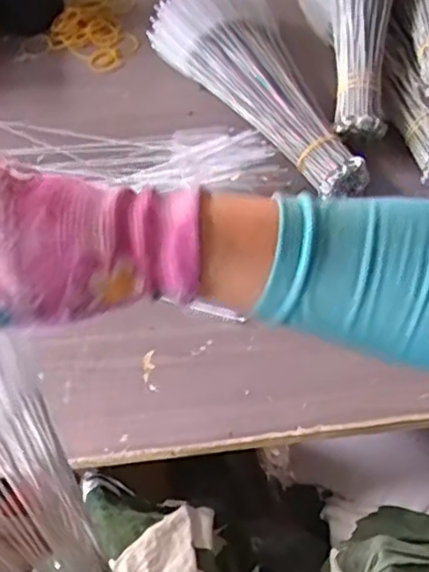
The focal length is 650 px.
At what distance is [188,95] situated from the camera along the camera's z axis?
0.64 meters

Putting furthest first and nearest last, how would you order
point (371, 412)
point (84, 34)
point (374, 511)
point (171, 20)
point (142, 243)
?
point (84, 34) → point (171, 20) → point (374, 511) → point (371, 412) → point (142, 243)

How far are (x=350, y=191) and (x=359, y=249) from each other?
0.30 m

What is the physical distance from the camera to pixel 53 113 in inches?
25.75

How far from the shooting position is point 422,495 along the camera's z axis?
0.51 meters

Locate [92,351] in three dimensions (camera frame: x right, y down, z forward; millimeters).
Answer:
(-93, 51, 498)

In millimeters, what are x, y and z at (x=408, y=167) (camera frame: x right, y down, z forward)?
(172, -104, 578)

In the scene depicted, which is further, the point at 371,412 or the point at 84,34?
the point at 84,34

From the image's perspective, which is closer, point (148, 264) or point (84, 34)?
point (148, 264)

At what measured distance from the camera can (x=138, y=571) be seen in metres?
0.42

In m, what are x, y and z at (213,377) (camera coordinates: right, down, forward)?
(-0.001, 0.070, 0.488)

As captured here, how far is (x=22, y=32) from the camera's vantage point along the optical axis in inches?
27.23

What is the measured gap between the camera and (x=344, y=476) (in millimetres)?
553

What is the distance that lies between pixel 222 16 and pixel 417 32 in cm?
17.7

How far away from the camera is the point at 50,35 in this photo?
690 millimetres

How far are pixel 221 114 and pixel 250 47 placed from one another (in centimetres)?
6.3

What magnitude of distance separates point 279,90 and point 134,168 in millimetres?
145

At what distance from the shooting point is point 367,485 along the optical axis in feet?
1.74

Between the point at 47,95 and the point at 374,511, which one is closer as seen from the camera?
the point at 374,511

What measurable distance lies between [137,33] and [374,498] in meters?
0.50

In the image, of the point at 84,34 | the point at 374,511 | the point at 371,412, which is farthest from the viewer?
the point at 84,34

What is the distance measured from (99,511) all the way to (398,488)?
0.795 ft

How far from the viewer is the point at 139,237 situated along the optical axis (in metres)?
0.25
